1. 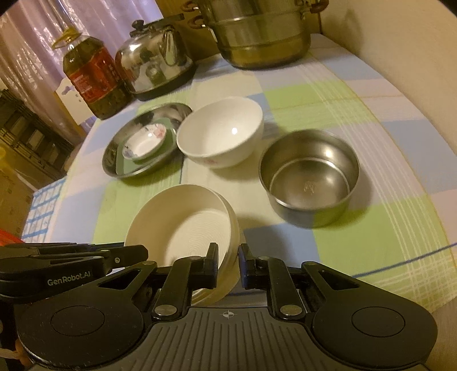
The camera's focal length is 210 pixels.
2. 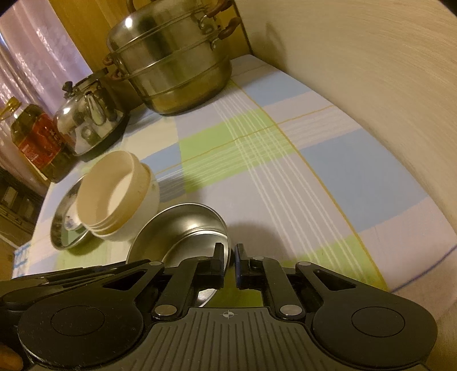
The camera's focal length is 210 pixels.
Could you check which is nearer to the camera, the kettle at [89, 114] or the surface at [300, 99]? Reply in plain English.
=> The nearer to the camera, of the kettle at [89, 114] and the surface at [300, 99], is the surface at [300, 99].
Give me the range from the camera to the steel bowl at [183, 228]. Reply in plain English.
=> In camera coordinates, the steel bowl at [183, 228] has a depth of 20.4 cm.
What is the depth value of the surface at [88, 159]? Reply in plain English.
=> In camera coordinates, the surface at [88, 159] has a depth of 54.2 cm.
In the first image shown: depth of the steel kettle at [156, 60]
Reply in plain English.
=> The distance between the lens and the steel kettle at [156, 60] is 46.0 cm.
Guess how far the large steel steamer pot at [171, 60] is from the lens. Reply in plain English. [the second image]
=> The scene depth at the large steel steamer pot at [171, 60] is 36.2 cm.
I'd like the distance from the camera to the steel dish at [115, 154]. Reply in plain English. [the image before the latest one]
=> The depth of the steel dish at [115, 154] is 40.1 cm.
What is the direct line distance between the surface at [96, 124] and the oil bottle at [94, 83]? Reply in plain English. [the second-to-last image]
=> Between the surface at [96, 124] and the oil bottle at [94, 83], the distance is 16.5 cm.
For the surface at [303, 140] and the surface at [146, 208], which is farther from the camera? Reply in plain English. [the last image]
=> Between the surface at [146, 208] and the surface at [303, 140], the one that lies farther from the camera is the surface at [303, 140].
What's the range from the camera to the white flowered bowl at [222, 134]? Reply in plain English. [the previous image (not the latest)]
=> Seen from the camera, the white flowered bowl at [222, 134] lies at a depth of 32.0 cm.
